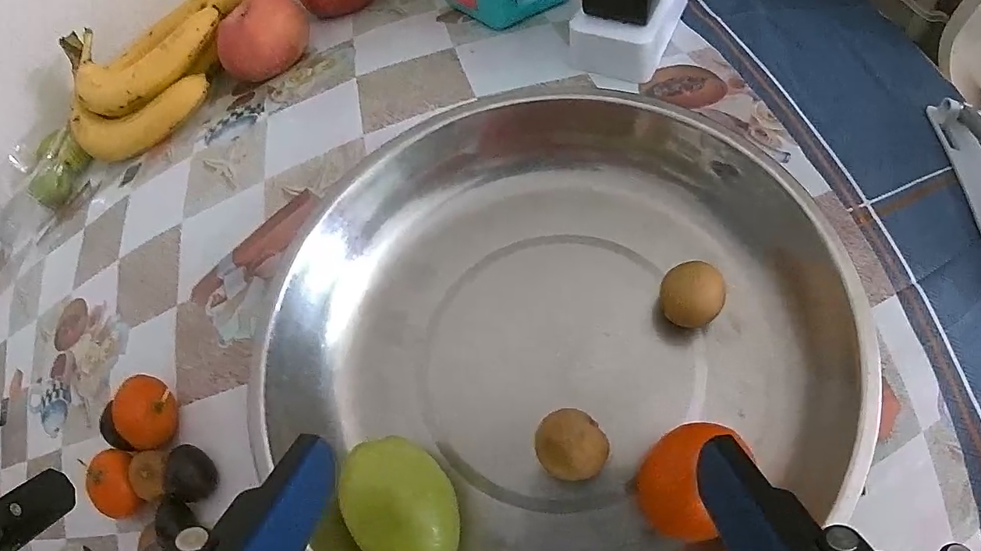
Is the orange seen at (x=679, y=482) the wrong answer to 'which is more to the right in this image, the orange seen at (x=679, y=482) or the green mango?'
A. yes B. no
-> B
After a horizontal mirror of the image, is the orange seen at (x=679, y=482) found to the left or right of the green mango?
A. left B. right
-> A
